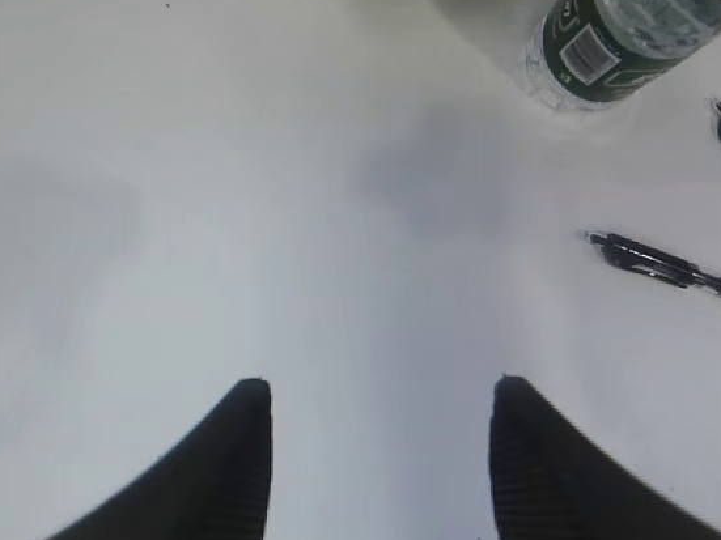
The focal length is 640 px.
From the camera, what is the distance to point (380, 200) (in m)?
0.331

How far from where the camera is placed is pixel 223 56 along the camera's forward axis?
1.079 ft

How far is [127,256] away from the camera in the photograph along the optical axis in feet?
1.035

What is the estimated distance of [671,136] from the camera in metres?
0.351

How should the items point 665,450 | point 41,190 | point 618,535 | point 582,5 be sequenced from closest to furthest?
point 618,535
point 582,5
point 41,190
point 665,450

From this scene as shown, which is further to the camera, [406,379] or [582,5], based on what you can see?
[406,379]

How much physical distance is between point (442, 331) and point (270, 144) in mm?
130

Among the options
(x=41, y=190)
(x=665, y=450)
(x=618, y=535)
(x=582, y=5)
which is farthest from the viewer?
(x=665, y=450)

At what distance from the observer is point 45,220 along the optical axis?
313mm

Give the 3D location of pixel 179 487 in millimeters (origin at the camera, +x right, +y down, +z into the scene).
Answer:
(-23, 27, 83)

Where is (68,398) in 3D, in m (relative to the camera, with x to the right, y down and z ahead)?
(-0.136, 0.060, 0.307)

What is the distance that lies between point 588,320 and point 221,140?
0.691 feet

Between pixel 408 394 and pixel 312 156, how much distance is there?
0.130 m

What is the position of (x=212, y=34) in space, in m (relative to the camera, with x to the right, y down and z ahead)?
(-0.076, -0.120, 0.329)

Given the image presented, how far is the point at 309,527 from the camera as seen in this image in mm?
314

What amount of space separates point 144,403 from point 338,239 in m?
0.121

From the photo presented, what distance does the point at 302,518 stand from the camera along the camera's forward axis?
313 millimetres

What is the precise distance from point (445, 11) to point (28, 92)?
216mm

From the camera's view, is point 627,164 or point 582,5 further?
point 627,164

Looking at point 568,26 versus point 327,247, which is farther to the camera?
point 327,247

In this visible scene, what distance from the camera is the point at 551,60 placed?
31.3cm

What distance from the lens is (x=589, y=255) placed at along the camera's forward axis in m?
0.340

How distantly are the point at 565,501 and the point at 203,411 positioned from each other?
25.7cm
